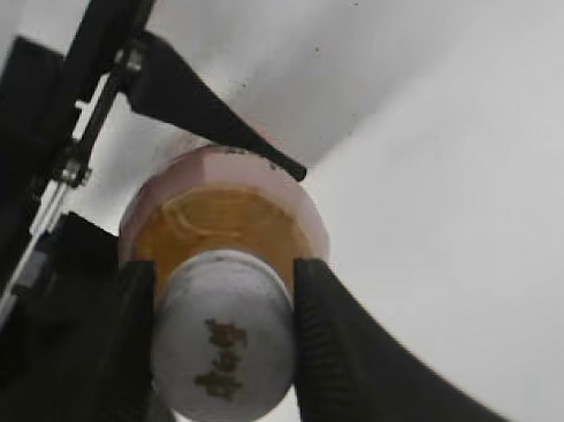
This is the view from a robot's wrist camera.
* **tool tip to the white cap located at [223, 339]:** 1.5 cm
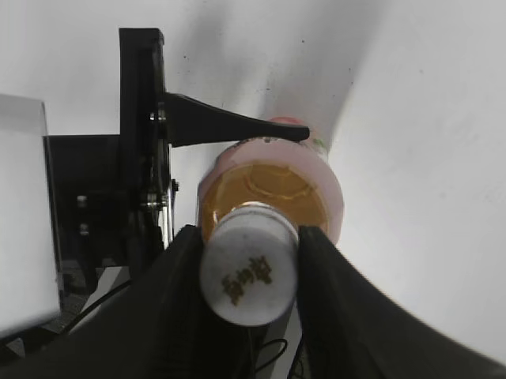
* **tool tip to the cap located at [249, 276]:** 1.3 cm
